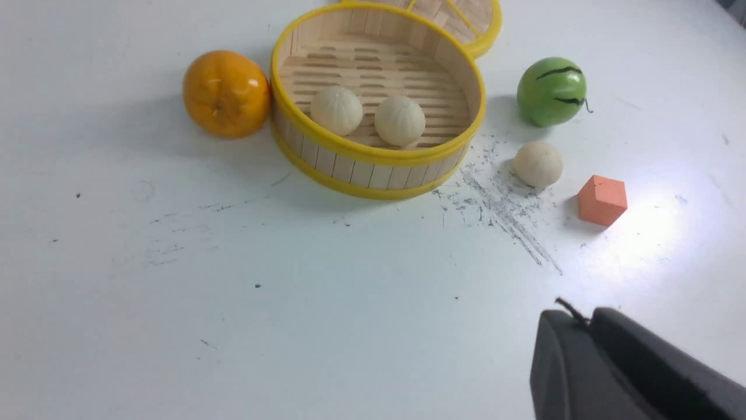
**Verify: width of the cube at (602, 196) > 3 centimetres?**
yes

